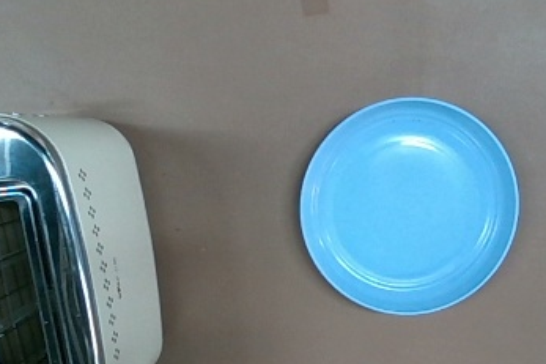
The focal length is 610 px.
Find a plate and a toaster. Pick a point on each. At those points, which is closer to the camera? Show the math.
Plate: pixel (411, 183), depth ≈ 56.1 cm
Toaster: pixel (33, 197), depth ≈ 38.9 cm
Comparison: 38.9 < 56.1
Closer to the camera: toaster
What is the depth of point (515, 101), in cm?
55.7
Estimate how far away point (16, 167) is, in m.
0.38
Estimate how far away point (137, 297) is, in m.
0.50
